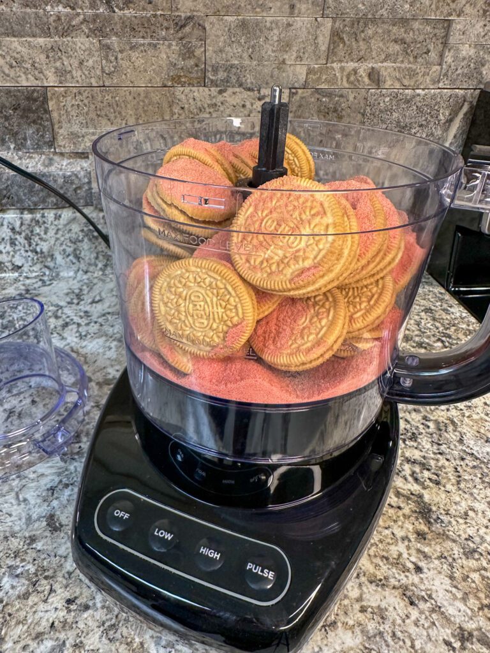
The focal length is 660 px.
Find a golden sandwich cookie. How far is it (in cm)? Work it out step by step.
Position in the image: (291, 238)
Endpoints: (232, 231), (353, 248)
Size in pixels = sqrt((353 - 232)**2 + (248 - 231)**2) = 122 px
Actual size ~ 4.8 cm
Depth = focal length * actual size / size in pixels = 660 * 4.8 / 122 = 26.0 cm
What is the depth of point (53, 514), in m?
0.321
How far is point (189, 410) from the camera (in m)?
0.303
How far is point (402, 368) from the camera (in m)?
0.339
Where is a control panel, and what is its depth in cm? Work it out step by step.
Position in the image: (194, 548)
Endpoints: (98, 509), (288, 587)
Size in pixels = sqrt((288 - 98)**2 + (587 - 509)**2) = 205 px
Actual size ~ 8.8 cm
Depth = focal length * actual size / size in pixels = 660 * 8.8 / 205 = 28.3 cm
